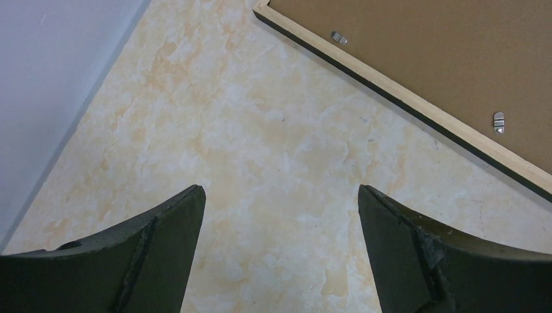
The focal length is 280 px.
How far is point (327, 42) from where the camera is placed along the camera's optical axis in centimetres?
34.5

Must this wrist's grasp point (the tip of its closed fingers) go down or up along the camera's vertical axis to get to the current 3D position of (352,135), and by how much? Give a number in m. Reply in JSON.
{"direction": "up", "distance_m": 0.044}

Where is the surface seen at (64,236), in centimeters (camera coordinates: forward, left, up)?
(42.8, 33.2, -12.3)

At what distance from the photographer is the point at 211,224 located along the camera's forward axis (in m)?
0.364

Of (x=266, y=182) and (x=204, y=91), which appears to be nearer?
(x=266, y=182)

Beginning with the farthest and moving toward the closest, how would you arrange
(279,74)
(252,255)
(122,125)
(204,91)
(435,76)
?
1. (122,125)
2. (204,91)
3. (279,74)
4. (252,255)
5. (435,76)

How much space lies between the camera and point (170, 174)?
0.393 metres

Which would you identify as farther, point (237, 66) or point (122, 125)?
point (122, 125)

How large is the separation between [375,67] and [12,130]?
51.6 cm

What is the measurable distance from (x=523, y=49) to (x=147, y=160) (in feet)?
1.552

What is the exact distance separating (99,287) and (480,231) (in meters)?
0.332

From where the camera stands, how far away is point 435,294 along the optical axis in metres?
0.075

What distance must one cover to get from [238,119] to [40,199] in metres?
0.365

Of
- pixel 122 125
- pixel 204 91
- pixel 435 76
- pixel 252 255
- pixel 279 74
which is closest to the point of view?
pixel 435 76

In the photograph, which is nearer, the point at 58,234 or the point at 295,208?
the point at 295,208

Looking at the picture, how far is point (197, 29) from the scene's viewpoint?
41.7 cm

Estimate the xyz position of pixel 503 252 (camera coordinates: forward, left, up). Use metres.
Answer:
(0.064, -0.052, -0.022)

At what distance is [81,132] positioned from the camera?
45.0 cm

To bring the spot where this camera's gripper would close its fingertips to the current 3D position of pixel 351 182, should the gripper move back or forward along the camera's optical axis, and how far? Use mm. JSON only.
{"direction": "forward", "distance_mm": 175}

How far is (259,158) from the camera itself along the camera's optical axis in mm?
360

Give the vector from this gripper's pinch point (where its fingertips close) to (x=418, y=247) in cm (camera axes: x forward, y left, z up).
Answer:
(-6.5, -4.2, -0.8)

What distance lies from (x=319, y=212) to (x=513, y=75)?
0.809ft

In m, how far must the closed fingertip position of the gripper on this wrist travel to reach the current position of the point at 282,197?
0.197

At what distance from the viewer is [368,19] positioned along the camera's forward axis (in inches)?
13.40

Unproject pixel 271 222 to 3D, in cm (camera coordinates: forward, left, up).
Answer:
(34.4, 1.2, -8.0)

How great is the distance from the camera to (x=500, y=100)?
0.931 feet

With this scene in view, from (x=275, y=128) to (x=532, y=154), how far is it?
26.9 centimetres
